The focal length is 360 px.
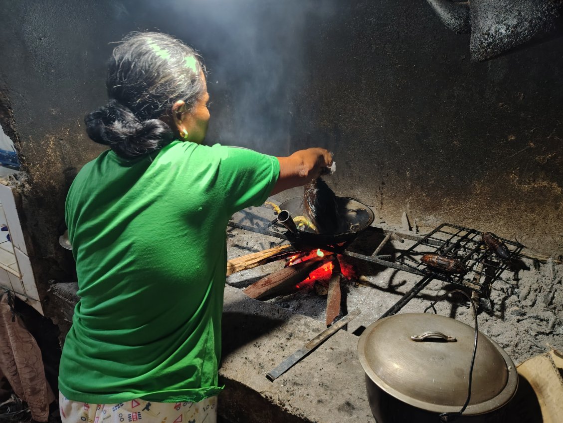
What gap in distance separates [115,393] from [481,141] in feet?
12.5

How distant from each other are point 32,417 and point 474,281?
5102 millimetres

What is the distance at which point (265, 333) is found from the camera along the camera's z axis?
257cm

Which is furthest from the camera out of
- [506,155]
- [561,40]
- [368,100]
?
[368,100]

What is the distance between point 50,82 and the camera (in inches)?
126

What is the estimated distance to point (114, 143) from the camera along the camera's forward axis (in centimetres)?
156

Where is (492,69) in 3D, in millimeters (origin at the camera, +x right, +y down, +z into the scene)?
(1999, -1342, 3403)

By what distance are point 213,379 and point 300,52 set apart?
4128mm

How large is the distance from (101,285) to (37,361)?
364cm

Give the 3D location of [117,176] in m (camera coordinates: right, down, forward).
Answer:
(-0.71, -0.15, 1.55)

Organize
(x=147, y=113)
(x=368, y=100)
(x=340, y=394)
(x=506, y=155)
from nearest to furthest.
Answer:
(x=147, y=113) < (x=340, y=394) < (x=506, y=155) < (x=368, y=100)

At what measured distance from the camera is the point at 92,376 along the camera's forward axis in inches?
67.5

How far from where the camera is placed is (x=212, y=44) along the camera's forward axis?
17.3 ft

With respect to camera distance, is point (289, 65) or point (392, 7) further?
point (289, 65)

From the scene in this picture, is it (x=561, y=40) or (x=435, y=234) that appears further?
(x=435, y=234)

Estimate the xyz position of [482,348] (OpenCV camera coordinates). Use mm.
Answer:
(892, 609, 1594)

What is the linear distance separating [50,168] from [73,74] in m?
0.91

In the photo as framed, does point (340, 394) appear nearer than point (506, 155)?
Yes

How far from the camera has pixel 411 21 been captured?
3.70 metres

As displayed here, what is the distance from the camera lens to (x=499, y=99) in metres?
3.46

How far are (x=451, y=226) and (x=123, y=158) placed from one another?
3519 millimetres

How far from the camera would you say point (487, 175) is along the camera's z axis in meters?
3.77

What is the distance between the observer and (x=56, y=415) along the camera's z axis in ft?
14.5
